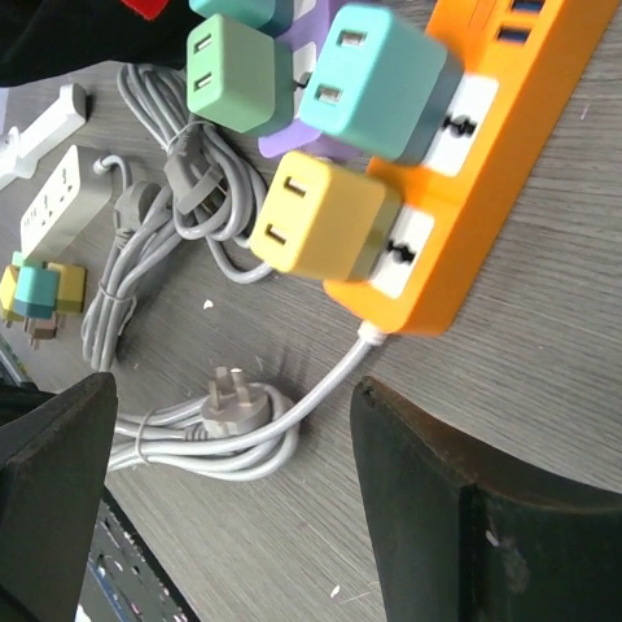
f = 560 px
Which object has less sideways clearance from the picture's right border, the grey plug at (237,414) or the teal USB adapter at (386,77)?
The teal USB adapter.
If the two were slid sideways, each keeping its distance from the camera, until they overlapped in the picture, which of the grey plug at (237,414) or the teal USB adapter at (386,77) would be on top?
The teal USB adapter.
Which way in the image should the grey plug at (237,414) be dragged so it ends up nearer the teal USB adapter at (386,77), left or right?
Right.
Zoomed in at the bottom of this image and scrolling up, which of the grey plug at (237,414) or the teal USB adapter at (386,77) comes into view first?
The grey plug.
